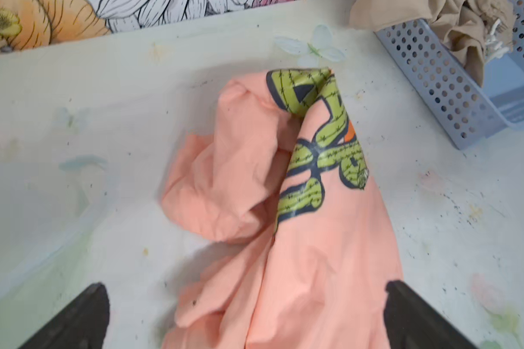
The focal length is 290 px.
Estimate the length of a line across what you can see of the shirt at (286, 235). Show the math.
True size ≈ 21.8 cm
Edges: (201, 236), (395, 235)
Apparent size = √((395 − 201)² + (236 − 235)²) = 194 px
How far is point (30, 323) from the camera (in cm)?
26.9
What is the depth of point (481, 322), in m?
0.319
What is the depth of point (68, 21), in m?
0.420
